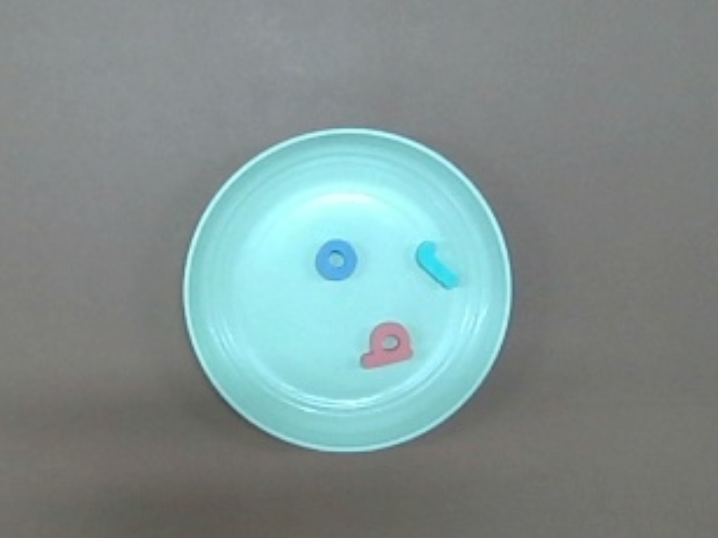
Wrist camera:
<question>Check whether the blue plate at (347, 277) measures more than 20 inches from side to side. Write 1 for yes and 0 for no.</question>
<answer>0</answer>
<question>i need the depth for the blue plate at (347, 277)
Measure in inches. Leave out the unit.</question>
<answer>22</answer>
